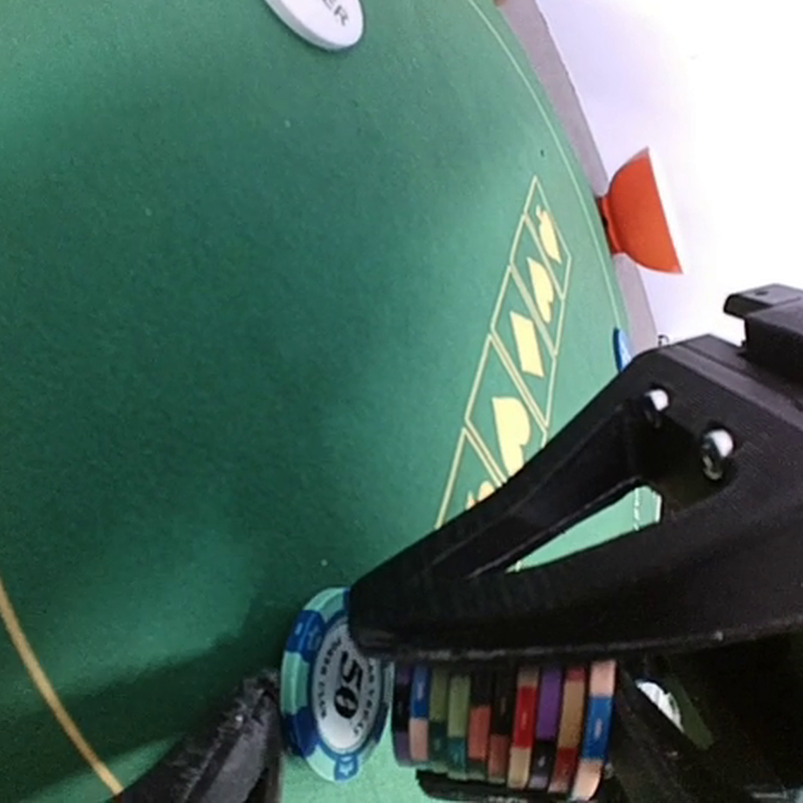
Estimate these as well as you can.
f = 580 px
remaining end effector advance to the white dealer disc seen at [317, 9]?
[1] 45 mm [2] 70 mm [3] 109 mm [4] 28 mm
[3] 109 mm
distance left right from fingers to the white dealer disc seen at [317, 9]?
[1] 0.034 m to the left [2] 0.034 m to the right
[1] 0.034 m to the left
